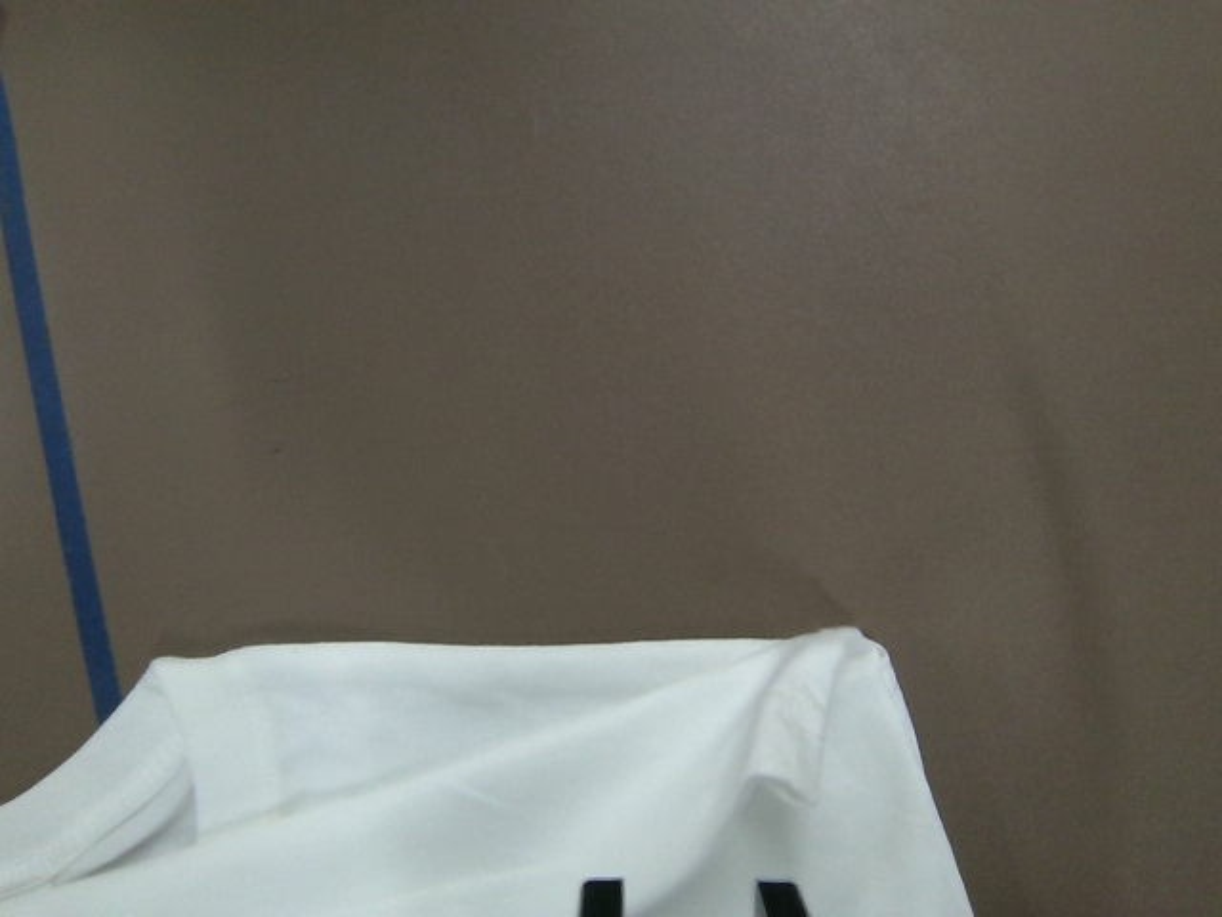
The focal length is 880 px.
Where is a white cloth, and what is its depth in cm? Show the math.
Pixel: (312, 778)
Edge pixels: (54, 772), (923, 772)
Apparent size = 923 - 54 = 869 px
True size ≈ 25.9 cm
Distance from the camera = focal length × true size / apparent size = 880 × 25.9 / 869 = 26.2 cm
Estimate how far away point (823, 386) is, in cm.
24.0
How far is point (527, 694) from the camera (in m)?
0.251
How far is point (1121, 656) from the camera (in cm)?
22.5
